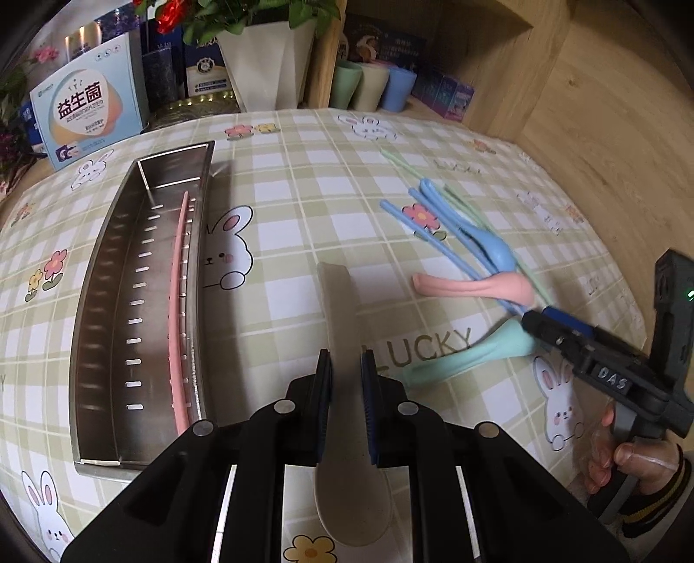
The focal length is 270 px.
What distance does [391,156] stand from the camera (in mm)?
318

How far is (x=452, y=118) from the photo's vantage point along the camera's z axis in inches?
21.92

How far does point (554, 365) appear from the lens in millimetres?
189

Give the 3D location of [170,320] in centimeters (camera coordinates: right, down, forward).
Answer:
(-12.1, 2.2, 15.4)

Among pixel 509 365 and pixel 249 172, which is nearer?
pixel 509 365

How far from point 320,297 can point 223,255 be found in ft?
0.28

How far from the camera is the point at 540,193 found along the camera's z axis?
1.281ft

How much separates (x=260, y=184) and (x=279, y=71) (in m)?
0.25

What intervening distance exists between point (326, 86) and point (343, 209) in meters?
0.28

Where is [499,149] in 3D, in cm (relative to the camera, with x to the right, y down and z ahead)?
(34.6, -31.0, 46.6)

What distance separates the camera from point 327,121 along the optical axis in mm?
359

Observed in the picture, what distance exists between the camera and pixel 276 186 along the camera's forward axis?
250mm

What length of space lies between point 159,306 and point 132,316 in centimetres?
2.5

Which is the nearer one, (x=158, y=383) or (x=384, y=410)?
(x=384, y=410)

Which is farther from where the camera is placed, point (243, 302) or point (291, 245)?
point (291, 245)

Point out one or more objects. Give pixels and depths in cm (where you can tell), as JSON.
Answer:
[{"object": "tablecloth", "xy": [282, 260], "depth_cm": 20.1}, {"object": "wooden wall", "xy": [607, 151]}, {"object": "steel drainer tray", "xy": [108, 276]}, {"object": "pink chopstick", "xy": [175, 303], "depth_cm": 16.2}, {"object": "beige spoon", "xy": [342, 389], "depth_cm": 12.1}]

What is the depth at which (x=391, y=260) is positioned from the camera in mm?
219

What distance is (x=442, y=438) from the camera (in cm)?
6.3
